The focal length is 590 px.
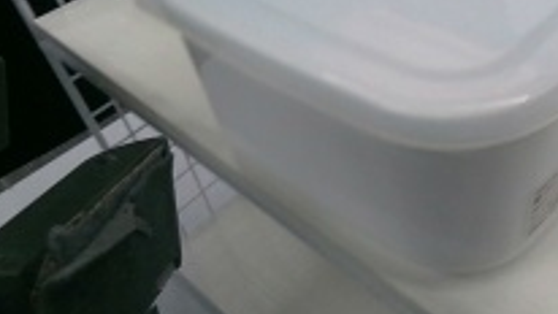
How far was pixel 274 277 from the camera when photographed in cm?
39.7

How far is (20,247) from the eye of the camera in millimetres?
69

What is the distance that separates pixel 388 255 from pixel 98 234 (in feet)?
0.33

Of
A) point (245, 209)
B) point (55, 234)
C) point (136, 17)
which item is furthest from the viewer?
point (245, 209)

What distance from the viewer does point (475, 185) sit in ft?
0.40

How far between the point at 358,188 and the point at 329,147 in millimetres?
13

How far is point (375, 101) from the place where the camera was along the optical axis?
11.5 cm

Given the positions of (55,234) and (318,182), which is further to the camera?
(318,182)

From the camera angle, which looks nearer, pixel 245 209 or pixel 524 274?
pixel 524 274

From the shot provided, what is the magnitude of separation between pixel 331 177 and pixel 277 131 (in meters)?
0.02

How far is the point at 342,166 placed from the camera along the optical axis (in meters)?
0.15

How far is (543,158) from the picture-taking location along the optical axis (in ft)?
0.41

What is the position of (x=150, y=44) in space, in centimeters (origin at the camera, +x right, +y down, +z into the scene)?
(-5.4, -4.9, 26.6)

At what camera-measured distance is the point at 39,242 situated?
70 millimetres

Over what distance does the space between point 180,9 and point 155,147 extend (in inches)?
2.88

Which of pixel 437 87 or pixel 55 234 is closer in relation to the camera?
pixel 55 234

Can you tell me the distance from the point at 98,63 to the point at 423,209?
17.6 centimetres

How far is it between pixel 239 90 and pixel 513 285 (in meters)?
0.09

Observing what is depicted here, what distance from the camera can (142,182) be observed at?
3.41 inches

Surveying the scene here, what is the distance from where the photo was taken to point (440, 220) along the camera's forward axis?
0.13m

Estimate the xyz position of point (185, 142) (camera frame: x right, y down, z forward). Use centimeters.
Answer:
(-3.3, -0.6, 22.3)

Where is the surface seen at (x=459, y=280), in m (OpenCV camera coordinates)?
(0.047, 0.032, 0.150)

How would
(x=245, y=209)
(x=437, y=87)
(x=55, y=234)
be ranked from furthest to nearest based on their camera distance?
1. (x=245, y=209)
2. (x=437, y=87)
3. (x=55, y=234)
